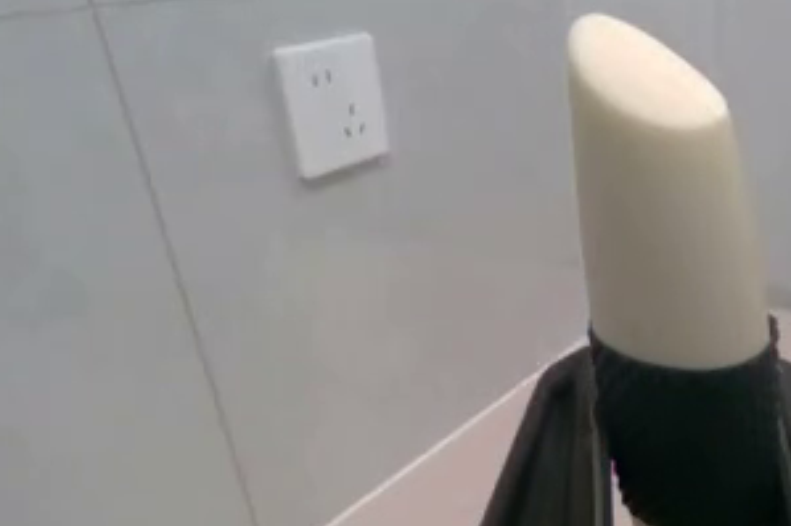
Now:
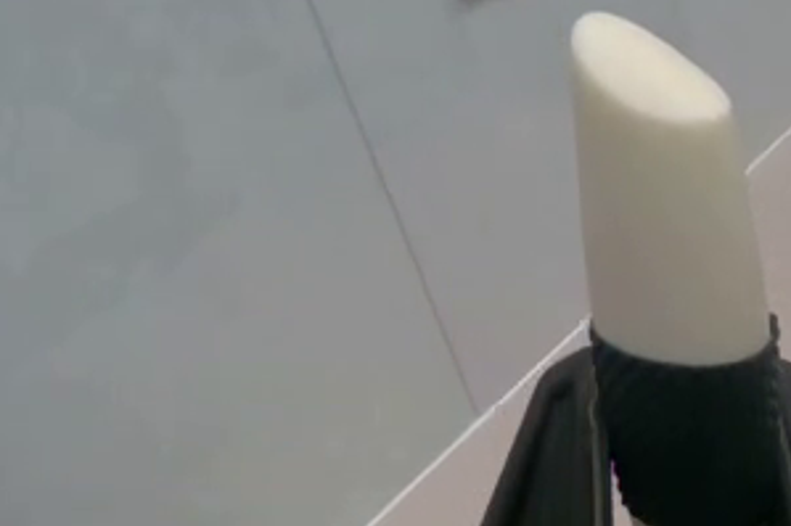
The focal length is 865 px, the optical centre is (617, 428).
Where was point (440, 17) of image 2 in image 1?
[279, 194]
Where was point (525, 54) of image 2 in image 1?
[361, 232]
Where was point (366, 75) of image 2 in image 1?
[196, 239]
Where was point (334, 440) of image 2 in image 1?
out of view
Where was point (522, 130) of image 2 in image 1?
[349, 298]
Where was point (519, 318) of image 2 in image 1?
[324, 468]
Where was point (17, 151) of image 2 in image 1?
out of view
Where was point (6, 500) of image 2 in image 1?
out of view
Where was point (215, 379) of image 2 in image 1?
out of view
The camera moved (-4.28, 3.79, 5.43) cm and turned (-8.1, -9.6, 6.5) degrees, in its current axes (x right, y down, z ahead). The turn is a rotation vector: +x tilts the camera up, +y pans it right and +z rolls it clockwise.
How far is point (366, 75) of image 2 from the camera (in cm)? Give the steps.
Same point in image 1: (196, 239)
Lens distortion: small
With the camera's turn undone = (196, 239) rotated by (8.1, 9.6, -6.5) degrees = (327, 164)
Parallax in y = 164 - 75 = 89 px
Pixels from centre = 164 - 428 = -264 px
Depth = (focal length * move down - pixels from centre * move ahead) / parallax = (865 * 3.79 - (-264) * 5.43) / 89 = (3278.35 - (-1433.52)) / 89 = 4711.87 / 89 = 52.9 cm
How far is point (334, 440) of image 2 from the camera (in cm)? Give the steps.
Same point in image 1: out of view, so can't triangulate
Depth by eye: about 57.1 cm
